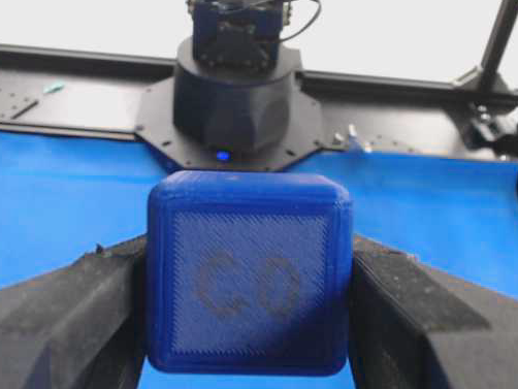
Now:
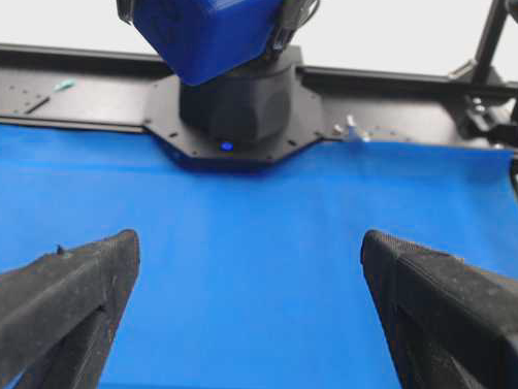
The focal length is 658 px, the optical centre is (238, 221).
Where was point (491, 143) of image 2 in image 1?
[497, 155]
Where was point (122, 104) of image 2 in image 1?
[114, 110]
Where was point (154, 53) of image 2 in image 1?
[148, 55]
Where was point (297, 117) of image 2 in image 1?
[296, 125]
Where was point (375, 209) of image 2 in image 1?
[376, 225]
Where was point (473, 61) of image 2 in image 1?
[478, 67]
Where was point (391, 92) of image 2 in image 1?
[393, 98]
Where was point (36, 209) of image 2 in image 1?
[21, 222]
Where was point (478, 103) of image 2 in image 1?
[483, 112]
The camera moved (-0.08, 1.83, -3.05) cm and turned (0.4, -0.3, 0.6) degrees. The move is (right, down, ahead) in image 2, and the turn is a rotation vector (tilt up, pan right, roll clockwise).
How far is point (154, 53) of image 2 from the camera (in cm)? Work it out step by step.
Match in image 1: (148, 55)
Lens distortion: small
With the camera's turn undone = (148, 55) rotated by (-0.4, 0.3, -0.6) degrees = (150, 61)
Parallax in y = 61 - 53 = 8 px, too small to triangulate
Estimated depth ≈ 92.4 cm
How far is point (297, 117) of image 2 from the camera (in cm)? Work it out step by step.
Match in image 1: (296, 125)
Lens distortion: small
With the camera's turn undone = (296, 125) rotated by (-0.4, 0.3, -0.6) degrees = (298, 129)
Parallax in y = 129 - 117 = 12 px
Pixels from centre = 129 - 221 = -92 px
Depth = (focal length × move down - pixels from centre × move ahead) / parallax = (658 × 1.83 - (-92) × (-3.05)) / 12 = (1204.14 - 280.6) / 12 = 923.54 / 12 = 77.0 cm
